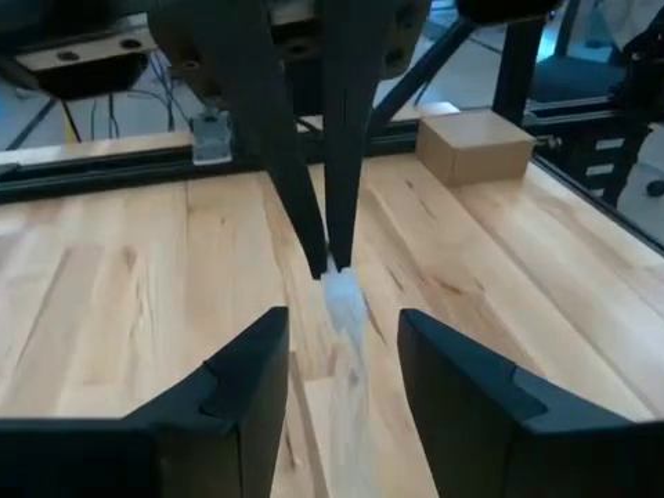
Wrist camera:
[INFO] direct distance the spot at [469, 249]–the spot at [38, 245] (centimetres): 45.7
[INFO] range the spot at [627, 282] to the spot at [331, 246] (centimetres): 39.0
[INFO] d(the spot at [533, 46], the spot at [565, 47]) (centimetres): 175.5
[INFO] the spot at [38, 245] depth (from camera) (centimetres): 46.9
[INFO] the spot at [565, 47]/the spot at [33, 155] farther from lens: spot at [565, 47]
